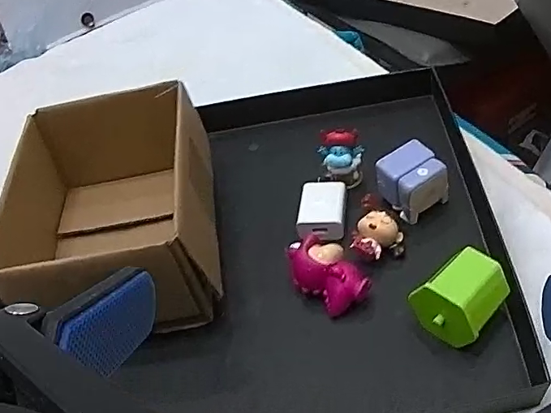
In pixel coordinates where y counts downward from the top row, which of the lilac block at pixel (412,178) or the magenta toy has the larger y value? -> the magenta toy
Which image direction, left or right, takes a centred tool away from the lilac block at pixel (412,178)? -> left
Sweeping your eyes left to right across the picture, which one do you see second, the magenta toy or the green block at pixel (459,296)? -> the green block
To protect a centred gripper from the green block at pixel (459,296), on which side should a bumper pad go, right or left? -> right
